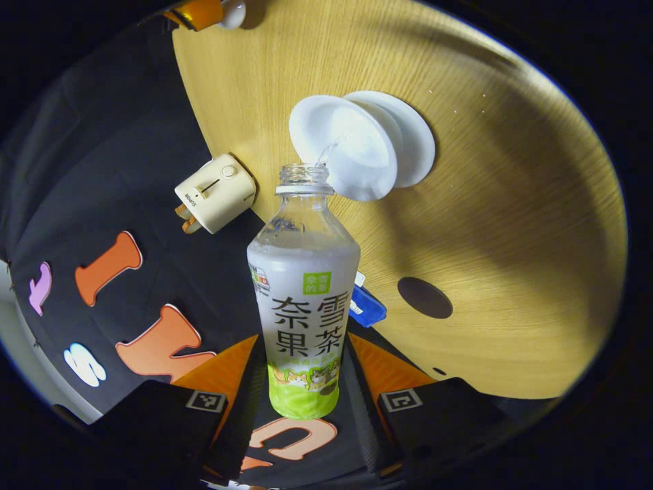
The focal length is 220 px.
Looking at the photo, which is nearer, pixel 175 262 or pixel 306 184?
pixel 306 184

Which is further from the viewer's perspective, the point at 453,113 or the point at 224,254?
the point at 224,254

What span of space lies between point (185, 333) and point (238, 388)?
1.807 feet

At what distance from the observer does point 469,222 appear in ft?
0.56

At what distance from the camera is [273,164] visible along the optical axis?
35.8cm

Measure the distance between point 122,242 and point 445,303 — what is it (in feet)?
2.86

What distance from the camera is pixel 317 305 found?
94 millimetres

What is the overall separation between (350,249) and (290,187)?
43mm

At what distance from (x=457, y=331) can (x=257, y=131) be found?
518 millimetres

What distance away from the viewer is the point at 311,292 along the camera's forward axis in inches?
3.57

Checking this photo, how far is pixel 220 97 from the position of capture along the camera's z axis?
0.30 metres

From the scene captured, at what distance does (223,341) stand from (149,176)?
688 millimetres

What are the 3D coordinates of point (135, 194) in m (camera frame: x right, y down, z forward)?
(-0.677, -0.217, 0.536)

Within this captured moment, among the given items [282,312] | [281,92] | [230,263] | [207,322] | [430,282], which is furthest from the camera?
[230,263]

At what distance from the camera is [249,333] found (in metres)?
0.51

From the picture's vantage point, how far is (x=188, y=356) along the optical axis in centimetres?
42.9

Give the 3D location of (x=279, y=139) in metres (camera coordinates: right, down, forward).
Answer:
(-0.068, -0.184, 0.293)

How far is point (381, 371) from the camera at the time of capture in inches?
3.56

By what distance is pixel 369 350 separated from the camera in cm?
11.4

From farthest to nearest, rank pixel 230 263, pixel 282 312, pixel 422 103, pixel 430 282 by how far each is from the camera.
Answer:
1. pixel 230 263
2. pixel 430 282
3. pixel 422 103
4. pixel 282 312

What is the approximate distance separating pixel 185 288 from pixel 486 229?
662 mm

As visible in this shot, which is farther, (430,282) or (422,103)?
(430,282)

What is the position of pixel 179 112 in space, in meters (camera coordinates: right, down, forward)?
(-0.516, -0.568, 0.520)
